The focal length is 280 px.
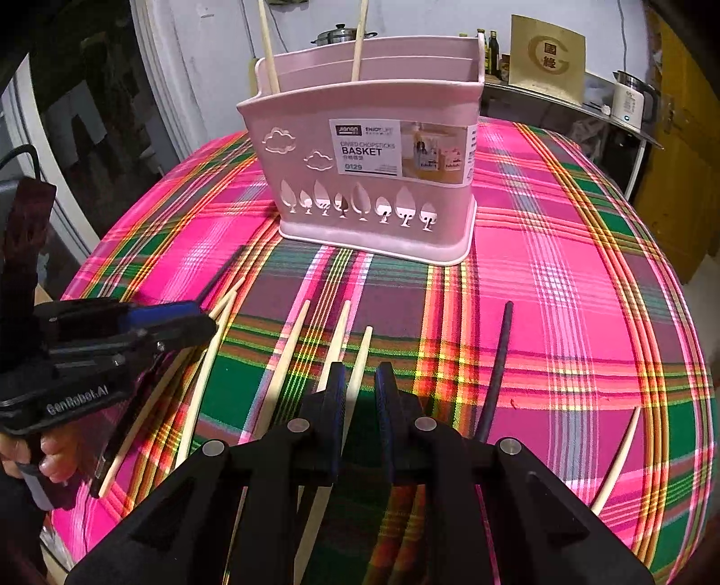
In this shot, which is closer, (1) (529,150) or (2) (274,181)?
(2) (274,181)

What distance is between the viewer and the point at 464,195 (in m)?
0.135

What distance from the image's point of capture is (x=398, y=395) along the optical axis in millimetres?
96

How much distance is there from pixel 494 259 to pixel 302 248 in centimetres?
13.3

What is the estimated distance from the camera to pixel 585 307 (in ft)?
0.427

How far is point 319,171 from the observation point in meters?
0.153

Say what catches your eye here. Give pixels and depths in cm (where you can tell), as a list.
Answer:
- pink chopstick basket [373, 157]: 13.2 cm
- metal shelf [586, 110]
- electric kettle [632, 99]

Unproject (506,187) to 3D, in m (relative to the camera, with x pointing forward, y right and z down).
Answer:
(0.220, 0.140, -0.109)

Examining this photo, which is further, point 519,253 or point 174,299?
point 174,299

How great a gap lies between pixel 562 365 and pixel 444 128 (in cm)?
13.2

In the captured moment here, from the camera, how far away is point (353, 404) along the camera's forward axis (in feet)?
0.398

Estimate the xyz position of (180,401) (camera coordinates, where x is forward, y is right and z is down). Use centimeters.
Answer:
(13.1, -10.4, 5.8)

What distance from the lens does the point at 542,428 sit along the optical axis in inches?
3.83

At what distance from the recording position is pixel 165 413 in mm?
126

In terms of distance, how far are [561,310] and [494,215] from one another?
0.096 meters

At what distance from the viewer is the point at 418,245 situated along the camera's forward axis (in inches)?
6.59

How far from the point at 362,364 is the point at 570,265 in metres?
0.158
